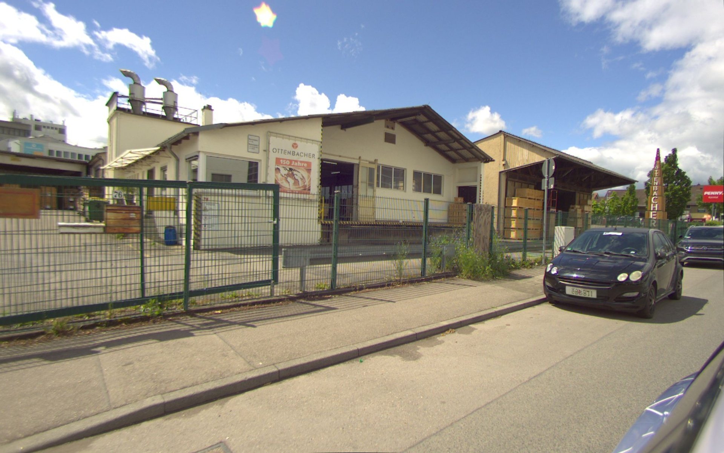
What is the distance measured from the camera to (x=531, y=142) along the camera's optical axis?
24.9 m

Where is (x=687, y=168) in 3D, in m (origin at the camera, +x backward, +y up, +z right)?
(-37.95, 5.24, 33.54)

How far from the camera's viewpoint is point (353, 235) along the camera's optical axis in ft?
53.8

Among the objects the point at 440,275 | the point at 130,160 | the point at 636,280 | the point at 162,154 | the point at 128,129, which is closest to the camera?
the point at 636,280

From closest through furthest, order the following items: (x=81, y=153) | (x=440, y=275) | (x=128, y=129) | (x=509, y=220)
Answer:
(x=440, y=275) < (x=128, y=129) < (x=509, y=220) < (x=81, y=153)

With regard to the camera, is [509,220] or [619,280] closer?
[619,280]

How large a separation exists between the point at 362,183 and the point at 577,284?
13.8 metres

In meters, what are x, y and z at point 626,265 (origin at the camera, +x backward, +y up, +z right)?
(-6.14, -0.69, 4.42)

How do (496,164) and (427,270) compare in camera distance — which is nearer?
(427,270)

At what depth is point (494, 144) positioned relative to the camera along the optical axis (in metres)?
26.8

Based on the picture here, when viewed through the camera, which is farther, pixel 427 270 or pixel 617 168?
pixel 617 168

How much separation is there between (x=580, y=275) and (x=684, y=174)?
142 feet

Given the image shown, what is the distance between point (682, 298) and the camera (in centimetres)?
771

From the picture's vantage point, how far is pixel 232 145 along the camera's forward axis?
42.0 feet

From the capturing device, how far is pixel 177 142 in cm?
1334

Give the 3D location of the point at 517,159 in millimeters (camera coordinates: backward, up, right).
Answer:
(-25613, 4108, 10999)

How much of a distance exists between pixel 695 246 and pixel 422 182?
12592 millimetres

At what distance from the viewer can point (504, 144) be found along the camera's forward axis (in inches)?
1034

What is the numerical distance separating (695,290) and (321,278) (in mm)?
8455

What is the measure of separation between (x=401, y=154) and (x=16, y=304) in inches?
714

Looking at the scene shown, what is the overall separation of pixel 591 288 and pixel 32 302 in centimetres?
854

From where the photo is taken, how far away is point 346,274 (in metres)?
7.84

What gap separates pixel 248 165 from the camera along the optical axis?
690 inches
